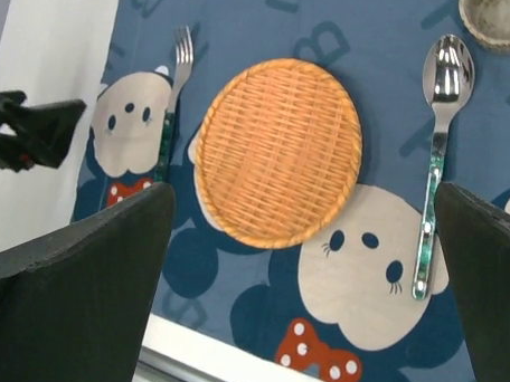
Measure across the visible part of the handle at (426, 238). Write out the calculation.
Physical size ~ 13.5 cm
Edge pixels: (419, 300), (441, 131)
Size in the image = sqrt((441 - 419)**2 + (300 - 131)**2) = 170 px
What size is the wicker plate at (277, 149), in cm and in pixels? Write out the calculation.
Physical size ~ 17.7 cm
Edge pixels: (278, 59), (278, 247)
Size in the image = 247 - 59 = 188 px
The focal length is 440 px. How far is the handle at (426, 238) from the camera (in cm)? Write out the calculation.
Depth = focal length * physical size / size in the image = 440 * 13.5 / 170 = 34.9 cm
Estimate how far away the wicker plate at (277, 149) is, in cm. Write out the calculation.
Depth = focal length * physical size / size in the image = 440 * 17.7 / 188 = 41.4 cm
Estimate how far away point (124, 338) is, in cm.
11.1
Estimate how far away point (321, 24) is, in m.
0.436
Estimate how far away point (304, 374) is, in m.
0.375
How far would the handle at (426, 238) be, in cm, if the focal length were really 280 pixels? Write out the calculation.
Depth = focal length * physical size / size in the image = 280 * 13.5 / 170 = 22.2 cm
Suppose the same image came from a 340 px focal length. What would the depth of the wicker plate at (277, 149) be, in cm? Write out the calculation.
Depth = focal length * physical size / size in the image = 340 * 17.7 / 188 = 32.0 cm
